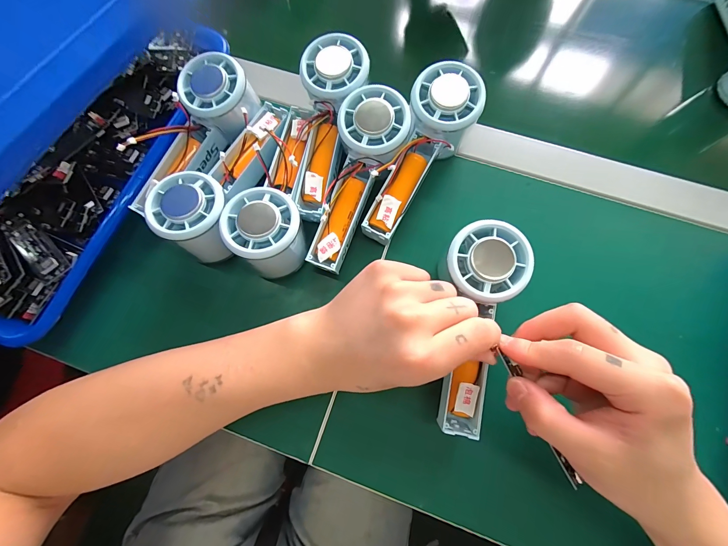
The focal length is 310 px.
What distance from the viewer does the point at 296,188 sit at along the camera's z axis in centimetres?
26.5

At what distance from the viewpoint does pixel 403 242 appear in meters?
0.29

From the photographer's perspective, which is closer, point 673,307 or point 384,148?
point 384,148

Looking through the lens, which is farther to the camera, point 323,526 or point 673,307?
point 323,526

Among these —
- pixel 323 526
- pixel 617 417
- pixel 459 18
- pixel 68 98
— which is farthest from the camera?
pixel 459 18

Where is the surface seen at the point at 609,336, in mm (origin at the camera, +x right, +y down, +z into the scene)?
(142, 37, 181)

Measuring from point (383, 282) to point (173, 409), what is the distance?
168mm

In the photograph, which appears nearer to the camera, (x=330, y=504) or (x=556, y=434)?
(x=556, y=434)

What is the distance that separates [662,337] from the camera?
0.945 feet

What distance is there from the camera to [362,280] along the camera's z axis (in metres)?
0.21

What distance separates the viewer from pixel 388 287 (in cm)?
19.2

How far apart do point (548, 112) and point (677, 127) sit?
75.5 centimetres

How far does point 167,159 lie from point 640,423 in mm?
377

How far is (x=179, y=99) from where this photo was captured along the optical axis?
25.0 cm

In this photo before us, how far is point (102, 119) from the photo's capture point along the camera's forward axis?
0.943 feet

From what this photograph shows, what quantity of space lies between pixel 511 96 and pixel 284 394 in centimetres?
115.2

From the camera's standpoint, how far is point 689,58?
360mm

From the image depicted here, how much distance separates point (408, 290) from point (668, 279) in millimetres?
281

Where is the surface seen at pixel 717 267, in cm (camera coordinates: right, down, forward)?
(31.9, -0.5, 28.2)

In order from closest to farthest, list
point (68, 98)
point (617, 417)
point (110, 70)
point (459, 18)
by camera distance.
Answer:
point (617, 417)
point (68, 98)
point (110, 70)
point (459, 18)

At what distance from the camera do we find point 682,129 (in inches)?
14.28

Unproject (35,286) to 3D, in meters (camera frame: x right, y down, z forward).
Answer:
(-0.277, 0.011, 0.264)

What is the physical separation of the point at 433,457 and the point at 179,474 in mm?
327
